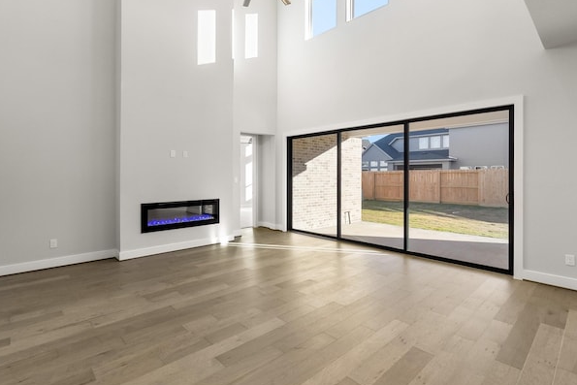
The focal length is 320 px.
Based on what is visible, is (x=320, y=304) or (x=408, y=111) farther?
(x=408, y=111)

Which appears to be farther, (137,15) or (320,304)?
(137,15)

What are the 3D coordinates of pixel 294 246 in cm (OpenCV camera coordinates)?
(10, 93, 547)

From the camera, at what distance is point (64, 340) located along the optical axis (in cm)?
239

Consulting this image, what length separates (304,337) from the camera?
95.9 inches

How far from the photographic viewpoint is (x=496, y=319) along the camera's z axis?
109 inches

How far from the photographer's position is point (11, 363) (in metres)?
2.11

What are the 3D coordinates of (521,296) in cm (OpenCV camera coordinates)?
(237, 106, 330)

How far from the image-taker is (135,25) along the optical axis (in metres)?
4.60

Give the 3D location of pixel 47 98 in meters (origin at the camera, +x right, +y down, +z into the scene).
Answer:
(-3.23, -1.26, 4.16)

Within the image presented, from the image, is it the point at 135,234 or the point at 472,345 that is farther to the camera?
the point at 135,234

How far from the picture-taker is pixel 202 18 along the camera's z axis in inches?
209

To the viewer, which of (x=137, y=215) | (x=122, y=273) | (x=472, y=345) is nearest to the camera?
(x=472, y=345)

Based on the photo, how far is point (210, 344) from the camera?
2.34m

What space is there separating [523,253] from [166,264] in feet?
14.9

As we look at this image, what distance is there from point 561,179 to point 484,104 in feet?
3.99

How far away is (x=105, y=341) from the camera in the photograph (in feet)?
7.82

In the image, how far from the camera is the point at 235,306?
300 cm

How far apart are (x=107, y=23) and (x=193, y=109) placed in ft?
5.54

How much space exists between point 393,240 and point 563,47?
344cm

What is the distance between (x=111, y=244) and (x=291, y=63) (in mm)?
4895

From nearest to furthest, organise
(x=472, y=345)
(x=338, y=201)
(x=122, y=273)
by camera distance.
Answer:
(x=472, y=345) → (x=122, y=273) → (x=338, y=201)

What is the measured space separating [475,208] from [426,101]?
1.69 m
